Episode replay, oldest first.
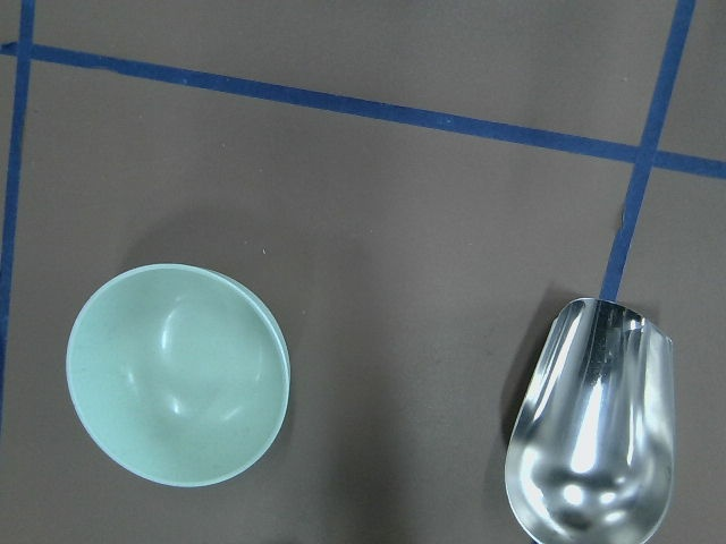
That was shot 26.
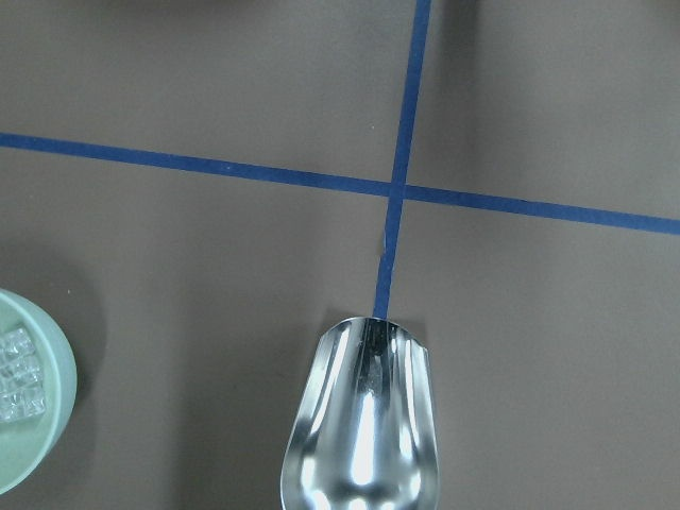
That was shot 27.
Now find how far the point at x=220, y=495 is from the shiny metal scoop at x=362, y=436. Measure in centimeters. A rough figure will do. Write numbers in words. Eleven centimetres
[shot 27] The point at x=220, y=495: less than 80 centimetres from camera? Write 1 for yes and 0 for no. 1
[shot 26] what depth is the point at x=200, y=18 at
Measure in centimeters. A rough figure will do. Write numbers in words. Thirty-three centimetres
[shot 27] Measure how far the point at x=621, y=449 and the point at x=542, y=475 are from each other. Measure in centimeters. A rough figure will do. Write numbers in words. Six centimetres
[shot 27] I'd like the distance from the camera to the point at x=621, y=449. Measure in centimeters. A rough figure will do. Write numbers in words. Thirty-three centimetres
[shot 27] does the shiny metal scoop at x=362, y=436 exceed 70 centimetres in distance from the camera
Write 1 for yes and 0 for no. 0
